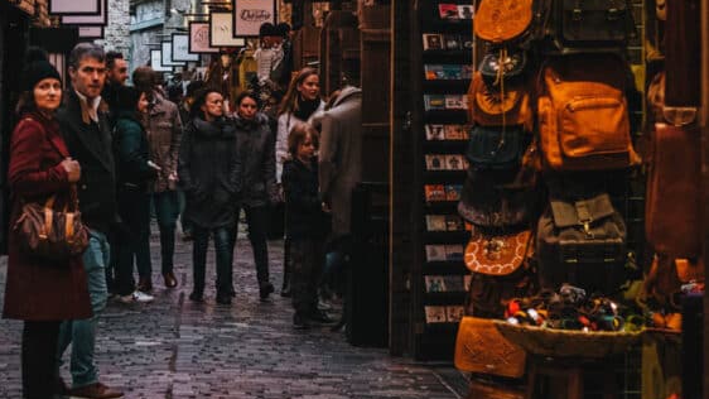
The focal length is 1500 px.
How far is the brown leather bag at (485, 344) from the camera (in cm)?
585.5
